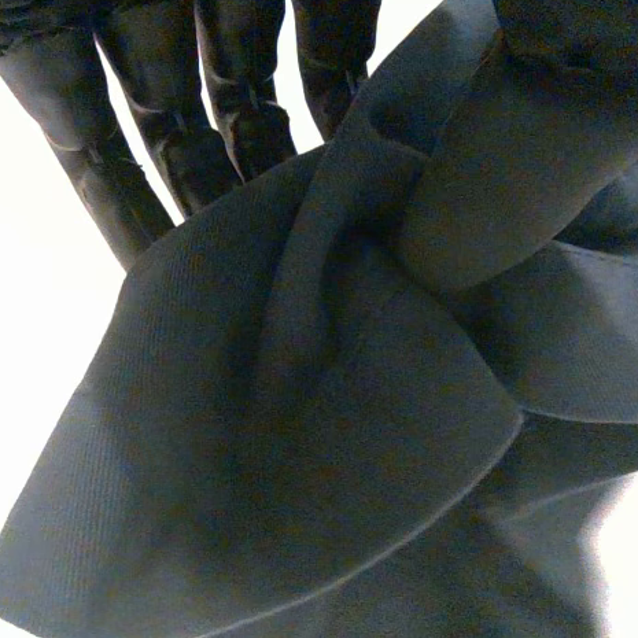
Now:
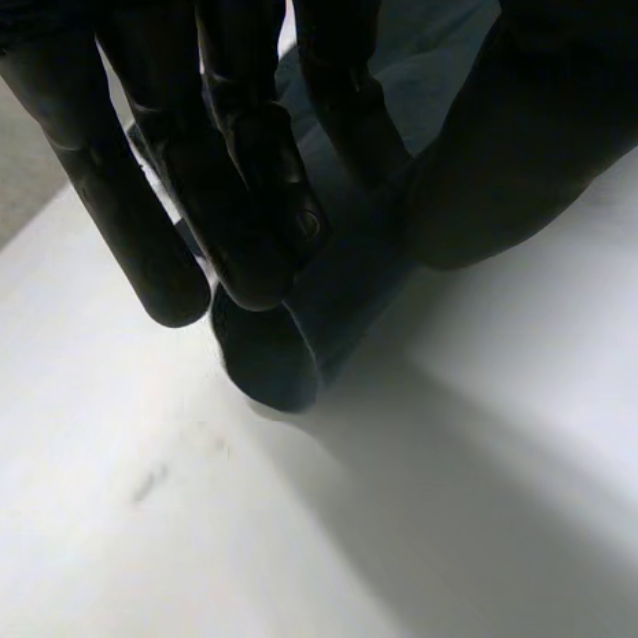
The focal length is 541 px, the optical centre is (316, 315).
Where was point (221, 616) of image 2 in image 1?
out of view
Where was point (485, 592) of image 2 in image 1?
out of view
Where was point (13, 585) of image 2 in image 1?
out of view
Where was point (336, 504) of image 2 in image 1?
out of view
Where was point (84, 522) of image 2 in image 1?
out of view
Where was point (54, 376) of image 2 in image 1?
out of view
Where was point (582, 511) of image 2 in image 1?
out of view
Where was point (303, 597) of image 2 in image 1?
out of view
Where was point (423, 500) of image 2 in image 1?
out of view
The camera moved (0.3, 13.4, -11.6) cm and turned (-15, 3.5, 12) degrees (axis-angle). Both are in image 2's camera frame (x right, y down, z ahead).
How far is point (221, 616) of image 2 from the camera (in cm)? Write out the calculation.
In image 1: out of view, so can't triangulate
Depth by eye: about 22.9 cm
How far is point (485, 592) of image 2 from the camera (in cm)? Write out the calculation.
In image 1: out of view, so can't triangulate
Depth by eye: about 18.6 cm
